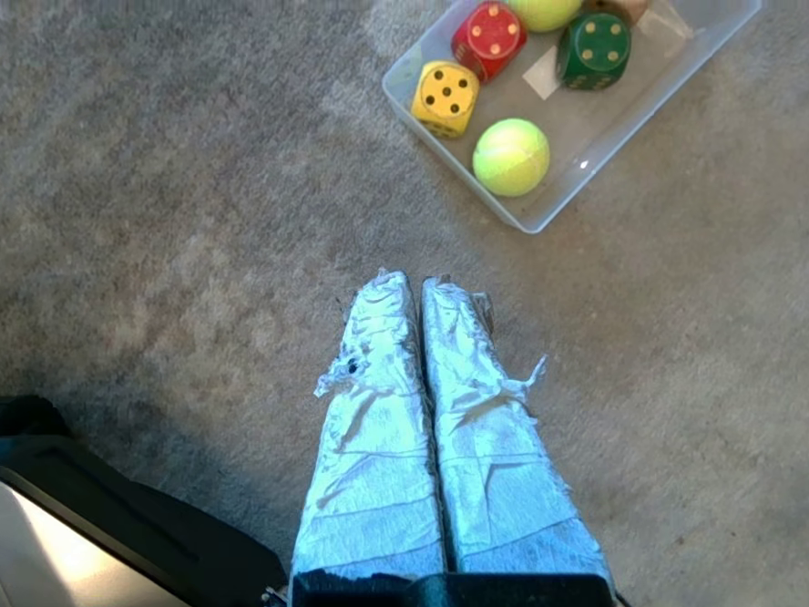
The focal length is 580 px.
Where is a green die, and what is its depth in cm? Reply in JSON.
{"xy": [595, 38], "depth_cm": 48.2}
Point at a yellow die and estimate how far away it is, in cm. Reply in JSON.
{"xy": [449, 87], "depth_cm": 48.9}
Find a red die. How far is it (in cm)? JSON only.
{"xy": [490, 36], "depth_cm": 48.3}
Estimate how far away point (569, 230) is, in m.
0.552
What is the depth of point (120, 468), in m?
0.577
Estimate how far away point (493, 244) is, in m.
0.553
